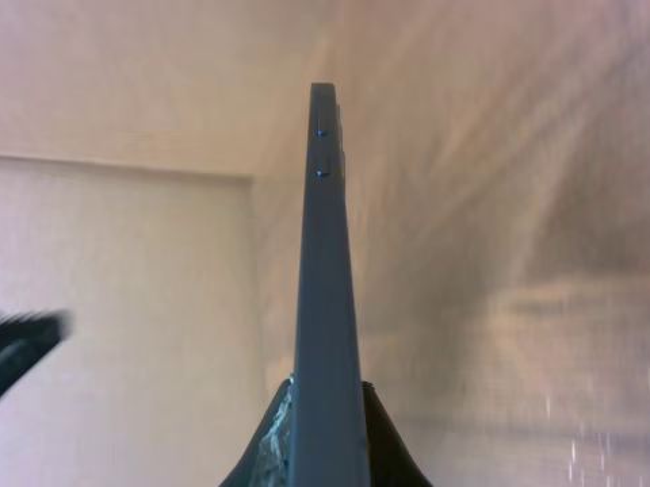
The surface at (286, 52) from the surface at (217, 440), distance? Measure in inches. 26.3
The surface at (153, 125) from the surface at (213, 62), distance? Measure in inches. 7.4
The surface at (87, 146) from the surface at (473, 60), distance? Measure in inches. 27.6
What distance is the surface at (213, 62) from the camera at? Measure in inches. 23.2
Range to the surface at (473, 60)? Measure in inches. 10.9
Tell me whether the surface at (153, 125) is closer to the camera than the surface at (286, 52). No.
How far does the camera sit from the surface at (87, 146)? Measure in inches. 30.0
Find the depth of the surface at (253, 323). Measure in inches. 35.2
